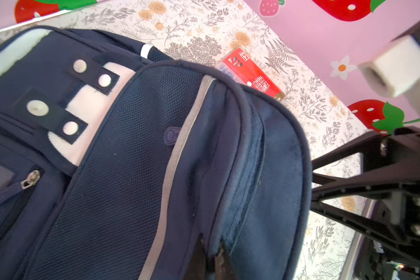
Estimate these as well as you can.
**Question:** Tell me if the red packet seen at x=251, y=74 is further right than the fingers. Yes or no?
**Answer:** yes

